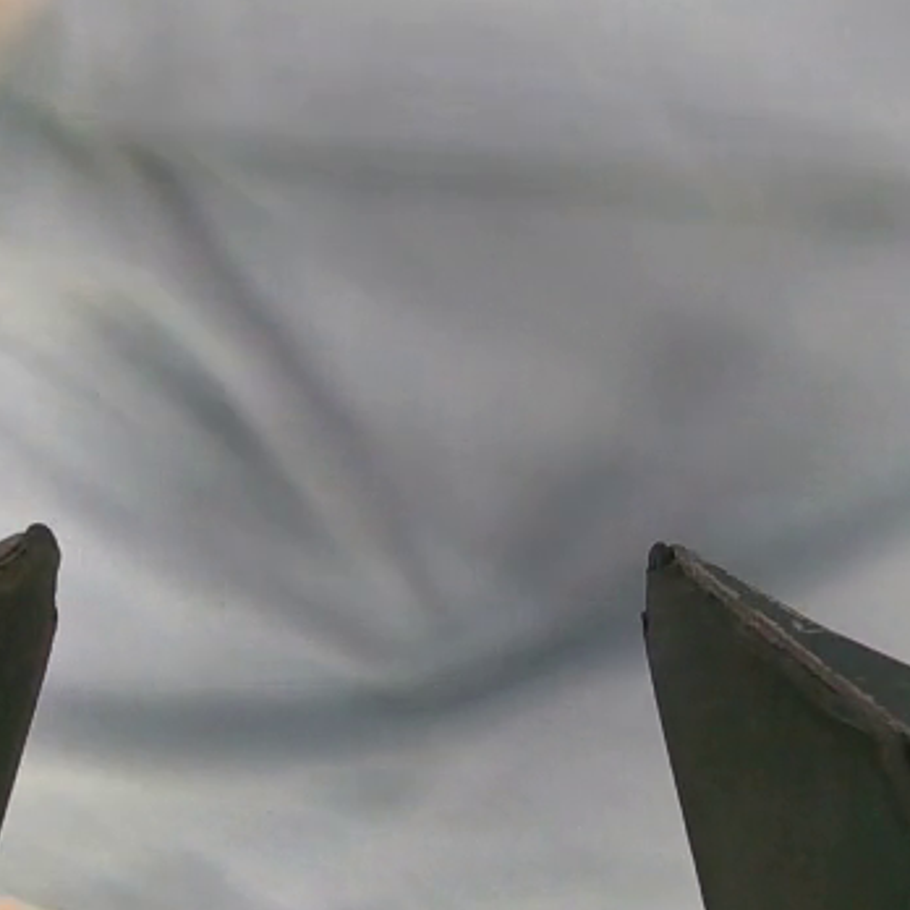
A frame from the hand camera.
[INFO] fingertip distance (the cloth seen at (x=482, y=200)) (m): 0.075
